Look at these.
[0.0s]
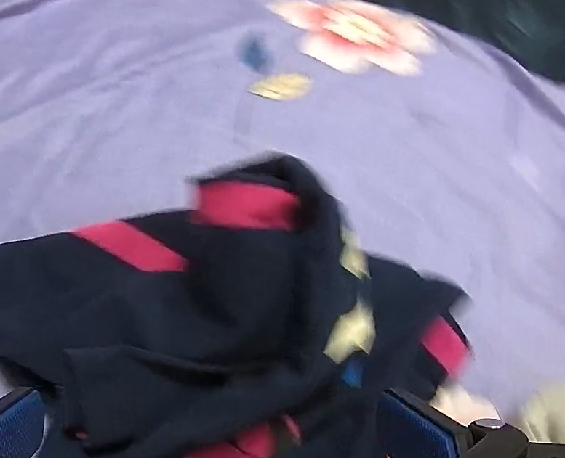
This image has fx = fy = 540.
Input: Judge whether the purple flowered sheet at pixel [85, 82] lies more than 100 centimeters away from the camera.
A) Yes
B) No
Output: B) No
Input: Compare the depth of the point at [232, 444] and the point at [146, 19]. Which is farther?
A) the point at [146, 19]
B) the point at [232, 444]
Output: A) the point at [146, 19]
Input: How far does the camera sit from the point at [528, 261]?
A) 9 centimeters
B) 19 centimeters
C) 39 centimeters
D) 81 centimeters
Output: C) 39 centimeters
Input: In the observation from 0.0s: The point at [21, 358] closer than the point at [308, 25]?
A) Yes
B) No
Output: A) Yes
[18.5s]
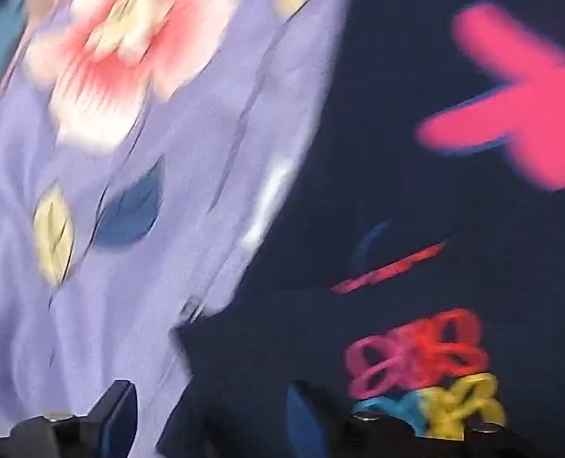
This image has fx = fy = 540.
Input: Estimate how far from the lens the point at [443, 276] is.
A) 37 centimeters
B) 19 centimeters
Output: B) 19 centimeters
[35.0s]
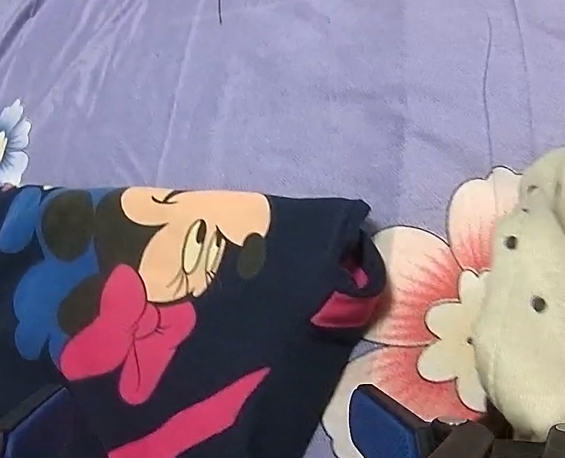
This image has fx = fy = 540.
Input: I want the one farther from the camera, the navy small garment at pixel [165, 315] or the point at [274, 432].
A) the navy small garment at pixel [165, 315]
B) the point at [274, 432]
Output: A) the navy small garment at pixel [165, 315]
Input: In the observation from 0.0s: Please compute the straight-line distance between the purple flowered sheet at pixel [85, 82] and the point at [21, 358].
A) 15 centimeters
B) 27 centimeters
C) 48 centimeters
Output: B) 27 centimeters
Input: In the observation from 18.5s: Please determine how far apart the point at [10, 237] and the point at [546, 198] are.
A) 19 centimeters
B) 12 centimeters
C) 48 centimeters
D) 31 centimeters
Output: D) 31 centimeters
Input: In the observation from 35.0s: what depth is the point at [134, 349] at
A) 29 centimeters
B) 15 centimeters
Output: A) 29 centimeters
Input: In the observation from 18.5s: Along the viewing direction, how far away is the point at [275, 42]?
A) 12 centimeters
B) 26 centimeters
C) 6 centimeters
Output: B) 26 centimeters
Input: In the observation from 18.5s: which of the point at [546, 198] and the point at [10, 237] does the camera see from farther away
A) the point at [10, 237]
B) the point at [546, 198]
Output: A) the point at [10, 237]
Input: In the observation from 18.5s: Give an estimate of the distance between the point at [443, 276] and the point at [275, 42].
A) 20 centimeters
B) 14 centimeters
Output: B) 14 centimeters
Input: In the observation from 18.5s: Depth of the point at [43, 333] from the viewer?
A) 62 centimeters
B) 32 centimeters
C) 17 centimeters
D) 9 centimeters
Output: B) 32 centimeters
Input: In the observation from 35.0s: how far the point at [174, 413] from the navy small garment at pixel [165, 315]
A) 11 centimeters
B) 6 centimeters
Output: B) 6 centimeters
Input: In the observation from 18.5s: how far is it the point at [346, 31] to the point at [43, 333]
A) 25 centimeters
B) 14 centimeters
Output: A) 25 centimeters
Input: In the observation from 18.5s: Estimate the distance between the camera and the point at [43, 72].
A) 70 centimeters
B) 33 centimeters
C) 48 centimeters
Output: B) 33 centimeters
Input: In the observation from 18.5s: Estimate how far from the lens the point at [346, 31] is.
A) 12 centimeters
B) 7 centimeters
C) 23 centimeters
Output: C) 23 centimeters
